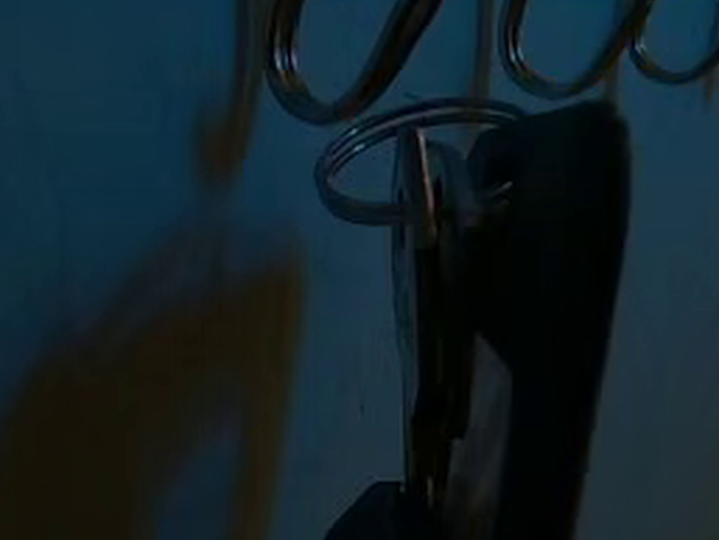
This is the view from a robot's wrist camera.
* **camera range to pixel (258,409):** 0.14 m
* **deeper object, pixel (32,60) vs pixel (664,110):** pixel (664,110)
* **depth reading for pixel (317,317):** 0.14 m
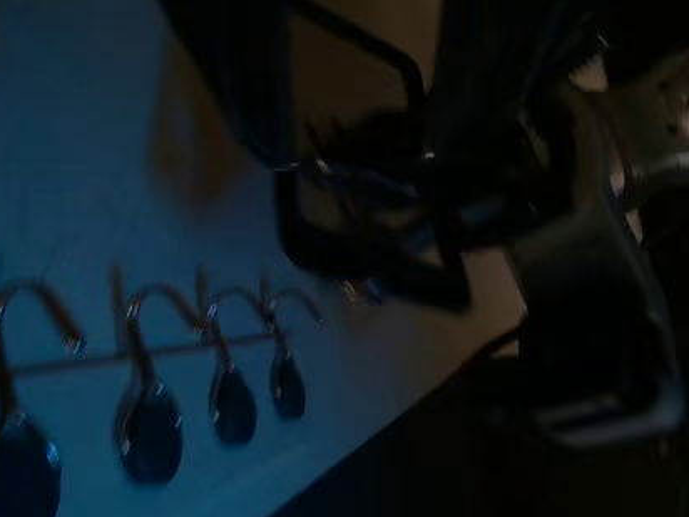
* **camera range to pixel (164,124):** 0.17 m
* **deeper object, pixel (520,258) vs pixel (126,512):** pixel (520,258)
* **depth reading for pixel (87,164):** 0.14 m
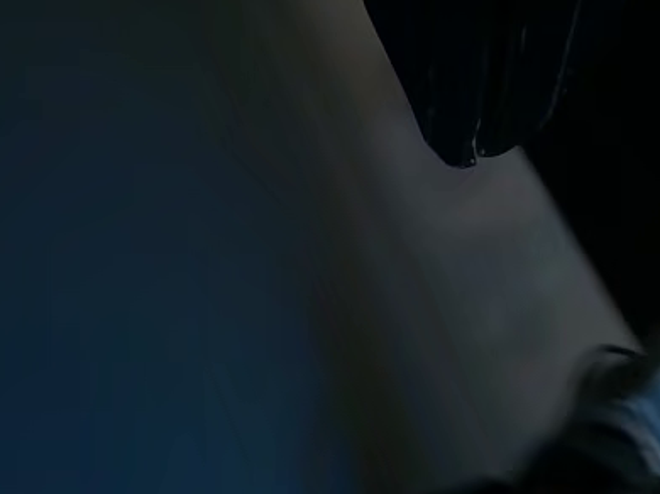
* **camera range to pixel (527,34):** 0.07 m
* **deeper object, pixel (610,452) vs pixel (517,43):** pixel (610,452)
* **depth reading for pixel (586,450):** 0.28 m
